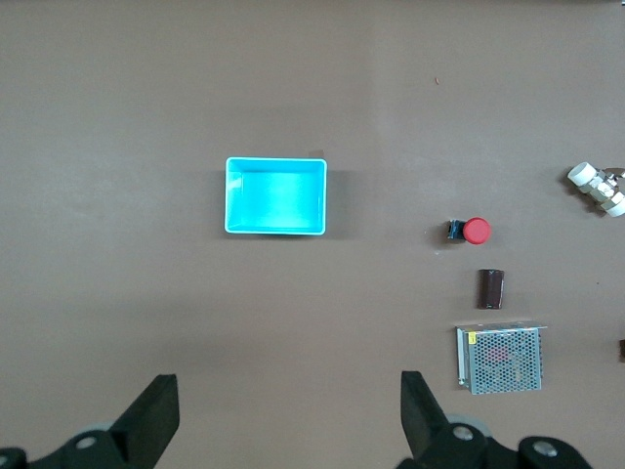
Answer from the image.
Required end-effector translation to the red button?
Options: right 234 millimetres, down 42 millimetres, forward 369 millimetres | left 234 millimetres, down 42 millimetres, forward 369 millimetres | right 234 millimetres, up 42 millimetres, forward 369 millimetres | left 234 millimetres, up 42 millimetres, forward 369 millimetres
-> right 234 millimetres, up 42 millimetres, forward 369 millimetres
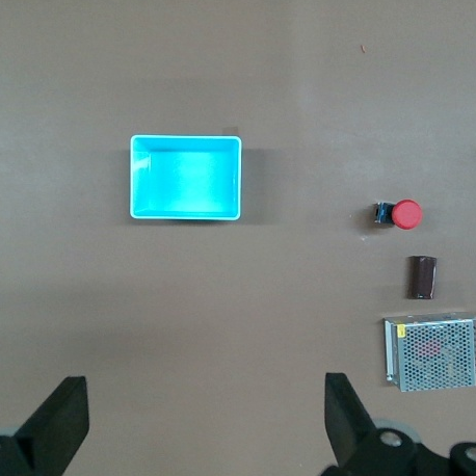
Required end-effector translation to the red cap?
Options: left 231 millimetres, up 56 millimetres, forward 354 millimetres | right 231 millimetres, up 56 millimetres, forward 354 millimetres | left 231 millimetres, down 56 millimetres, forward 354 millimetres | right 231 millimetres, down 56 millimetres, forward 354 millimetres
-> right 231 millimetres, up 56 millimetres, forward 354 millimetres
